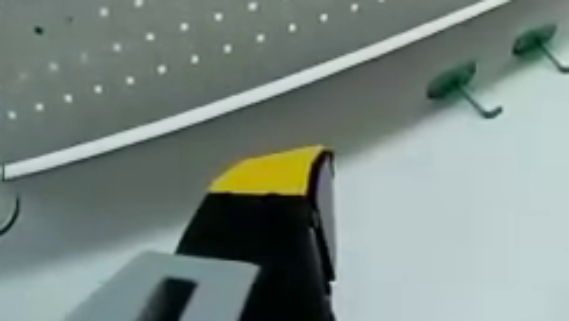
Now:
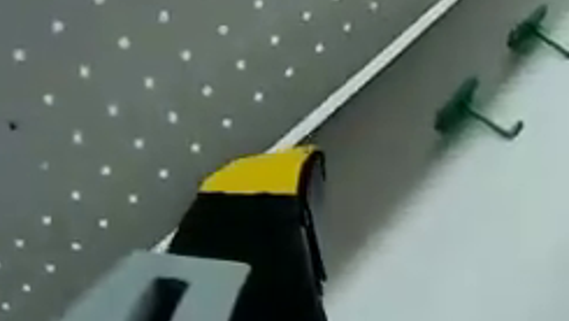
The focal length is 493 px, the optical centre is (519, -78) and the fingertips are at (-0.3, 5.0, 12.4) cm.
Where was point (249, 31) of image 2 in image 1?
out of view
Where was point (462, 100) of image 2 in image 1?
[456, 79]
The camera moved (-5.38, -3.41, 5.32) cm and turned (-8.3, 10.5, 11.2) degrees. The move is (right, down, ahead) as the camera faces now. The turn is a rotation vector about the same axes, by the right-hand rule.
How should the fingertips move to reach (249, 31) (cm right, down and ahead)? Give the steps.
Match in image 1: out of view, so can't triangulate
Depth ~ 23.7 cm
Right of the camera ~ -14.8 cm
Down from the camera ~ 5.9 cm
Offset = (right, down, depth) - fingertips = (-14.8, 5.9, 23.7) - (-0.3, 5.0, 12.4) = (-14.5, 0.9, 11.3) cm
Between the fingers? no
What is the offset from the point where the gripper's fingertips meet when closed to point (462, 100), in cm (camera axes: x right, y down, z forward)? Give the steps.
Match in image 1: (456, 79)
Lens distortion: small
Without the rotation = (456, 79) rotated by (8.3, -10.5, -11.2) degrees = (391, 26)
Shift in y = 26 - 100 = -74 px
Pixels from centre = 26 - (-78) = 104 px
Depth = (focal length * move down - pixels from centre * move ahead) / shift = (493 * (-3.41) - 104 * 5.32) / (-74) = (-1681.13 - 553.28) / (-74) = -2234.41 / (-74) = 30.2 cm
Right of the camera ~ -3.7 cm
Down from the camera ~ 11.4 cm
Offset = (right, down, depth) - fingertips = (-3.7, 11.4, 30.2) - (-0.3, 5.0, 12.4) = (-3.4, 6.4, 17.8) cm
Between the fingers? no
